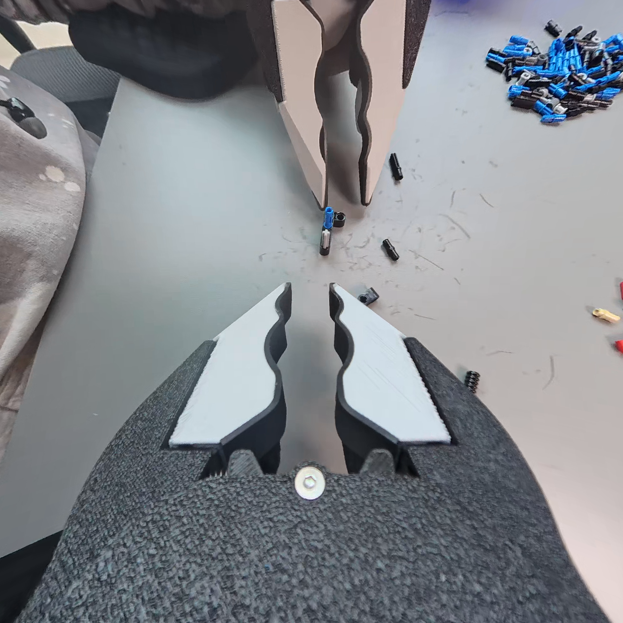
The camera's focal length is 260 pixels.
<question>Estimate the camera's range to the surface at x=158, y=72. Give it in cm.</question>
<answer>Around 21.7cm.</answer>
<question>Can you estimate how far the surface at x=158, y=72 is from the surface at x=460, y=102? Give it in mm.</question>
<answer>Around 253mm.</answer>
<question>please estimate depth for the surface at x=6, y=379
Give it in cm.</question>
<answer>Around 15.7cm.</answer>
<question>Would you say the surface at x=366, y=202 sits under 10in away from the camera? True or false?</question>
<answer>True.</answer>
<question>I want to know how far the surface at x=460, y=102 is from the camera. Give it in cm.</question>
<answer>Around 22.6cm.</answer>
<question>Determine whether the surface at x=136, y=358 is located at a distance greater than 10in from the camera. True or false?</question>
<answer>False.</answer>
